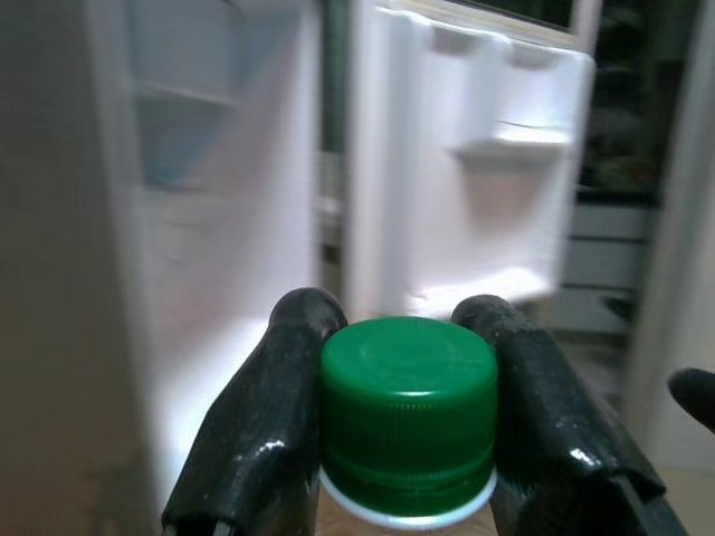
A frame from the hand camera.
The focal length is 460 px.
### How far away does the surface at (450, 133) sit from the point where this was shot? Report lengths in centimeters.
60 cm.

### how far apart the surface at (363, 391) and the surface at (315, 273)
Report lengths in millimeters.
555 mm.

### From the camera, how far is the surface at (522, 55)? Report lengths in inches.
24 in.

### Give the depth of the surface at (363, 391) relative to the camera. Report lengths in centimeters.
6 cm.

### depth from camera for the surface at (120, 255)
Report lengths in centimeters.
21 cm.

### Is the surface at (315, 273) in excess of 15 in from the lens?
Yep.

